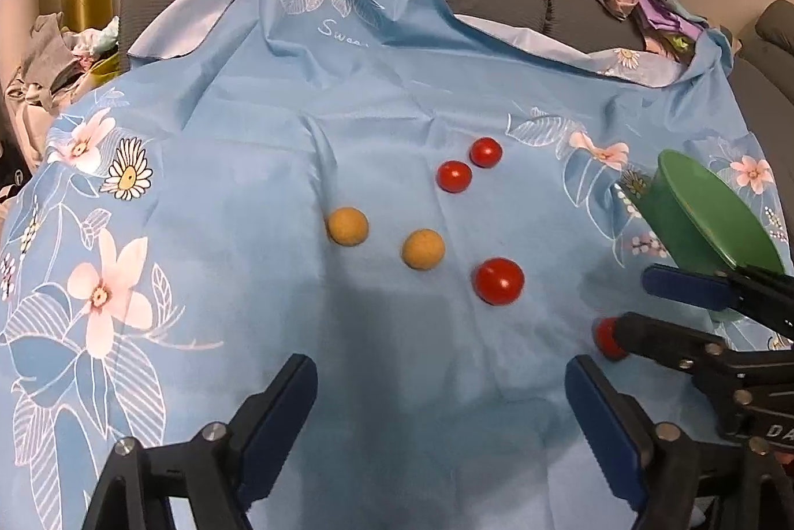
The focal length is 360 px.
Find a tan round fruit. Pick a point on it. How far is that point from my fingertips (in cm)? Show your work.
Where the fingertips would meet: at (446, 356), depth ≈ 13.1 cm
Tan round fruit: at (424, 247), depth ≈ 22.4 cm
Ahead = object depth - fingertip depth = 22.4 - 13.1 = 9.3 cm
Right of the fingertips ≈ -1.4 cm
Down from the fingertips ≈ -4.5 cm
Distance = √(ahead² + right² + down²) = √(9.3² + (-1.4)² + (-4.5)²) = 10.4 cm
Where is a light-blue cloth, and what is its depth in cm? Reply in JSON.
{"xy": [443, 482], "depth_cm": 13.0}
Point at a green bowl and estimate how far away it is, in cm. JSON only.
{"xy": [709, 210], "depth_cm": 36.2}
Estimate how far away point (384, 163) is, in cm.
28.6
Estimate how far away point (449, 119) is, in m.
0.310
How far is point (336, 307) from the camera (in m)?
0.196
